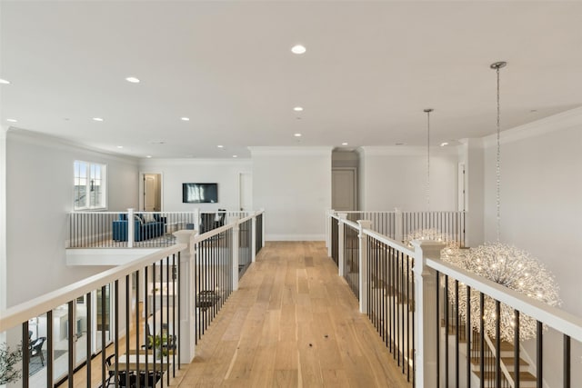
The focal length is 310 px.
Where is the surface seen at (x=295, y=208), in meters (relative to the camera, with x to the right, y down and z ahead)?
(0.12, 0.43, 9.16)

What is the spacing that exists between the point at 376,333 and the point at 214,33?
3.00 meters

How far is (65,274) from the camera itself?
7.43m

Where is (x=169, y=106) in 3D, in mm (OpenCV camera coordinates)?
(-1887, -1357, 4848)

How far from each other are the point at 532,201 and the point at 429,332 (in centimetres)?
594

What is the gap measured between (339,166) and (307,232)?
8.58 ft

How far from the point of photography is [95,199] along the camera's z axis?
9.35 meters

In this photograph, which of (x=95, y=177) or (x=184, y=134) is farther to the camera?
(x=95, y=177)

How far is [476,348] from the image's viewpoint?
5.63 meters

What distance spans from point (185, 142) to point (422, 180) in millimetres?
6902

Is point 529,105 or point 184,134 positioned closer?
point 529,105

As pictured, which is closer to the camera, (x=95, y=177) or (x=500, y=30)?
(x=500, y=30)

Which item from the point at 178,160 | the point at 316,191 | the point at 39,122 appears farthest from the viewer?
the point at 178,160

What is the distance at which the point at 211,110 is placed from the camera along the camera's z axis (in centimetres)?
511

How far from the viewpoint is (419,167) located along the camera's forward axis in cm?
941

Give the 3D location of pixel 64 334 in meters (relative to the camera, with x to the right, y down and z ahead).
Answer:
(-5.80, 3.60, 7.97)

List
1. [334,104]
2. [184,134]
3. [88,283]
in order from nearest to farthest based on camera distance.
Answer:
[88,283], [334,104], [184,134]

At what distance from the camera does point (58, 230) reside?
741 centimetres

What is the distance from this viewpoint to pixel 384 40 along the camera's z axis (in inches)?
109

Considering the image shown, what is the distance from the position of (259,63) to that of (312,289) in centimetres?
286

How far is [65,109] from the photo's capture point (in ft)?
16.2

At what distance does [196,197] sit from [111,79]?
842cm

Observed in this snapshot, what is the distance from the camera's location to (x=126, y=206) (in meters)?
11.0
